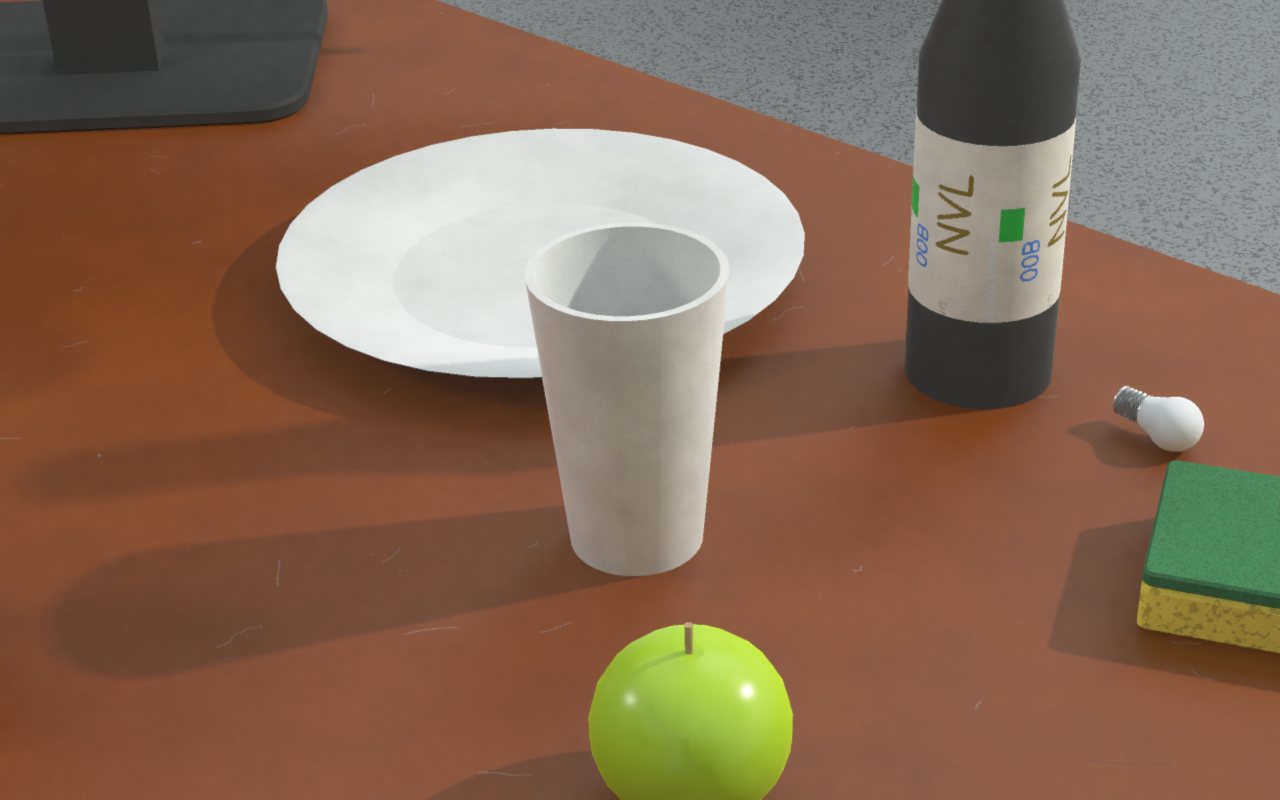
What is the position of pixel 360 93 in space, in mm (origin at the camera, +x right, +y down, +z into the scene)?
(-150, -164, 1099)

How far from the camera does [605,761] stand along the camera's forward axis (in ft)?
1.985

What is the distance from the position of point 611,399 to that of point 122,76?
0.528 metres

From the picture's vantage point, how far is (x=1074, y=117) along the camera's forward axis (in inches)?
30.27

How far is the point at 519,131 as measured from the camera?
1.005m

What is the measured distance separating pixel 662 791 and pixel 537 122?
21.08 inches

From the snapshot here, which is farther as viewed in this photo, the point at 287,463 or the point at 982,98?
the point at 287,463

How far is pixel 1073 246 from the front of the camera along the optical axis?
0.929 metres

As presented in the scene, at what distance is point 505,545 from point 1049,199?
0.242 m

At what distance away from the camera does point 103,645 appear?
70.6cm

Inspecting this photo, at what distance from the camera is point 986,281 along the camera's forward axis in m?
0.785

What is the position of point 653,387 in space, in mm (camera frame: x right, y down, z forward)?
(4, -4, 680)

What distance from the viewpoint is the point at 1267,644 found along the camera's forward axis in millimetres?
681

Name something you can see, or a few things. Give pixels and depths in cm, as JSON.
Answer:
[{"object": "cup", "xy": [631, 386], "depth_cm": 67.9}]

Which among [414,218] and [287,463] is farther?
[414,218]

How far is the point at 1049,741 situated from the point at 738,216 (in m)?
0.354

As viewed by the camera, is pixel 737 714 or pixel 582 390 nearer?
pixel 737 714

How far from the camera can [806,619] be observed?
2.319ft
